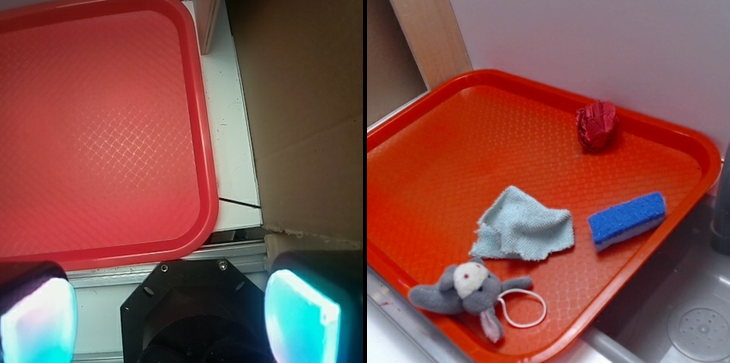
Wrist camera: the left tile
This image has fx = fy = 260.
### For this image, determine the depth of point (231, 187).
0.293 meters.

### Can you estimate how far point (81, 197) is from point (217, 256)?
0.164 meters.

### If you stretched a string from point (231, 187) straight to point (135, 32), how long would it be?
0.214 meters.

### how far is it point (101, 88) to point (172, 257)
0.207 meters.

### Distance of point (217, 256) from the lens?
0.284 meters.

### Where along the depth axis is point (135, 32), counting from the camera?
0.298 meters.

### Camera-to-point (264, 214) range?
0.284 meters.

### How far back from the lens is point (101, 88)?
0.291 meters.

